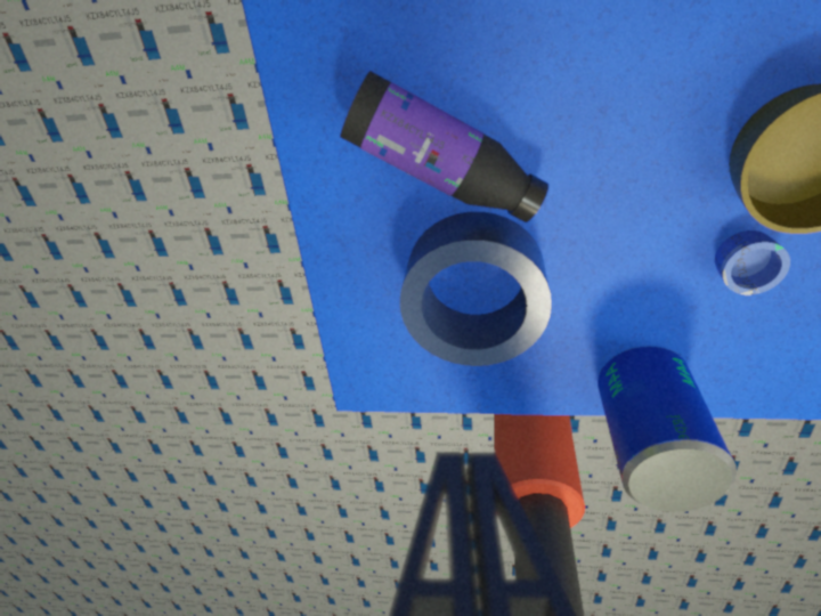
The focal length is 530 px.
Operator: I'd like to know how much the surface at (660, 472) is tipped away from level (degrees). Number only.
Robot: 0
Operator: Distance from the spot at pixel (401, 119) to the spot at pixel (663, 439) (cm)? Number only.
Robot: 27
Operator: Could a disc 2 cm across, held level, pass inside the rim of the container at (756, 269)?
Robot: Yes
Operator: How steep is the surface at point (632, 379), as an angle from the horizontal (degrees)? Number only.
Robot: 90
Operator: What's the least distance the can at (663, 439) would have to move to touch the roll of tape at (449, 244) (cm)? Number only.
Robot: 8
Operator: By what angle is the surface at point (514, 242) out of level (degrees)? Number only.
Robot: 90
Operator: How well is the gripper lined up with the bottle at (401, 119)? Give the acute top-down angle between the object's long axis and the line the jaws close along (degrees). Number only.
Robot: 27
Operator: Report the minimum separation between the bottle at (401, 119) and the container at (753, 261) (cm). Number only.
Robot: 14
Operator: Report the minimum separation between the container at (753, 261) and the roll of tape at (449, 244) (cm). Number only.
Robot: 12
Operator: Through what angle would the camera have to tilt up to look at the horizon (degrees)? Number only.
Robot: 56
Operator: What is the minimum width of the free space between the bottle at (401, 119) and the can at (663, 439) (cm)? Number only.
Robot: 15
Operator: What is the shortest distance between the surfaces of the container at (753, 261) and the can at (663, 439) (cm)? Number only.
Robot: 7
